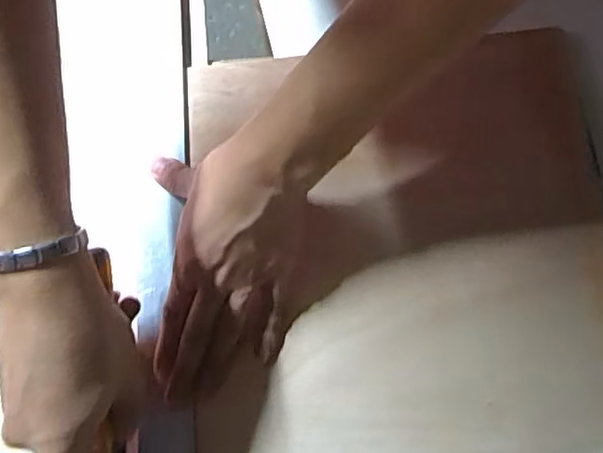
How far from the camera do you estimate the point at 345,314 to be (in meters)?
0.423

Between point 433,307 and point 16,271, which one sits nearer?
point 16,271

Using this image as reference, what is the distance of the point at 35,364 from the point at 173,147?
18.7 centimetres

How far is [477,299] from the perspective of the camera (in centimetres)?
41.9

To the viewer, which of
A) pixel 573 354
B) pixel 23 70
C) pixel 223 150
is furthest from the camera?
pixel 573 354

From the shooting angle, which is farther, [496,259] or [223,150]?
[496,259]

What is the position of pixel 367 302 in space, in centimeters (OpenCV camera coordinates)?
(4.8, 5.1, 42.5)

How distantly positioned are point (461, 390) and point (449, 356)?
0.073ft

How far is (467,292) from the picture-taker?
420 millimetres

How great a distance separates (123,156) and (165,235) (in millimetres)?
68

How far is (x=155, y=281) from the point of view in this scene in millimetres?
430

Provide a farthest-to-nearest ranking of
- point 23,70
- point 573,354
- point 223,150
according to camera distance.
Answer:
point 573,354 > point 223,150 > point 23,70

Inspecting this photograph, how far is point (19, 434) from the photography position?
13.14 inches

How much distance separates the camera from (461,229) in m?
0.431

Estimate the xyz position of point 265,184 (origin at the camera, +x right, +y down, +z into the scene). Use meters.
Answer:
(-0.020, -0.026, 0.342)

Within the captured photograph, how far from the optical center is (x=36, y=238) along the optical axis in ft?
0.961

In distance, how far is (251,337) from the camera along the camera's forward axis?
1.341 ft

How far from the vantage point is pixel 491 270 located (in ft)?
1.377

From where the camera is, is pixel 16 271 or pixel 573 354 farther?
pixel 573 354

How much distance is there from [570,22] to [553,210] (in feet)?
0.519

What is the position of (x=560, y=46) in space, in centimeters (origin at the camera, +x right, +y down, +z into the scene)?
(21.0, -14.5, 44.5)

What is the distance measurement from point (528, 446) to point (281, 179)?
0.778 ft

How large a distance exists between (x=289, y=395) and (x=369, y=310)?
0.078m
